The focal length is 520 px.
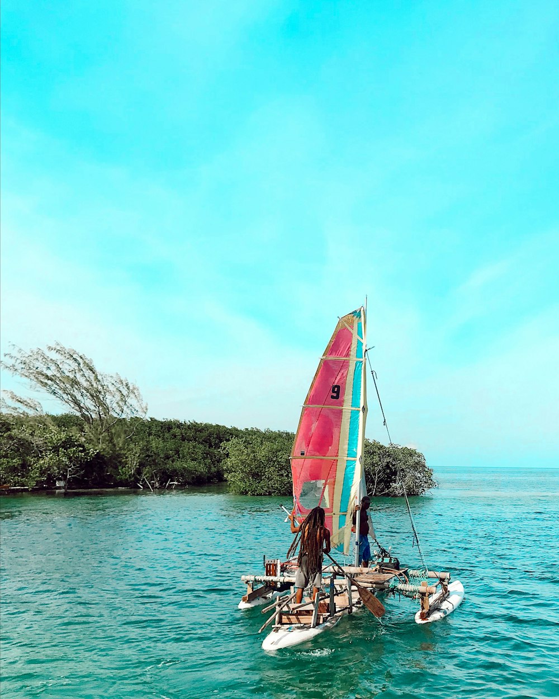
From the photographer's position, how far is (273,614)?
50.1ft

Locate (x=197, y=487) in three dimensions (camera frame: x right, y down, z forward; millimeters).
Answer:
(-11107, 18562, 69812)

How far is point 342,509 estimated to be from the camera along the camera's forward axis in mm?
17547

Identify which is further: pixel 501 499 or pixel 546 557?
pixel 501 499

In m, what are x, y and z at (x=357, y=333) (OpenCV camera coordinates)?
(2.73, -0.56, 18.12)

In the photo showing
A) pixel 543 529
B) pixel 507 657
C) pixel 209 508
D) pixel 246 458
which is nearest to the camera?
pixel 507 657

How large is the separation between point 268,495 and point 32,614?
1663 inches

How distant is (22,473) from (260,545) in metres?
39.2

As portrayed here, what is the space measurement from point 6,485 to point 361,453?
163 ft

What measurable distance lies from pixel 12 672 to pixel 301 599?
7.43 metres

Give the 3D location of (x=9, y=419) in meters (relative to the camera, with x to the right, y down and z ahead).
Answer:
(-30.44, 7.84, 58.38)

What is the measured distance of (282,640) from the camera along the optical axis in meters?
13.1

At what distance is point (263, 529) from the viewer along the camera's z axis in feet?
113

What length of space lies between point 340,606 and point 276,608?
7.08ft

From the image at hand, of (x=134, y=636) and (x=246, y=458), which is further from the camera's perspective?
(x=246, y=458)

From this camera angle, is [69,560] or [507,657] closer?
[507,657]

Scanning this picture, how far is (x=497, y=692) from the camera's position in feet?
37.1

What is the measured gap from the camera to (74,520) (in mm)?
36688

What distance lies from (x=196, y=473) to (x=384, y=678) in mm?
62801

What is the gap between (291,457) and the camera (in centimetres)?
1841

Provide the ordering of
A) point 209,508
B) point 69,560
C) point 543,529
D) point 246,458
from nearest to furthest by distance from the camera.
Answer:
point 69,560 < point 543,529 < point 209,508 < point 246,458

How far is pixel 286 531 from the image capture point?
3359 cm

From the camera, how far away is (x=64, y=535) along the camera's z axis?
30719 mm
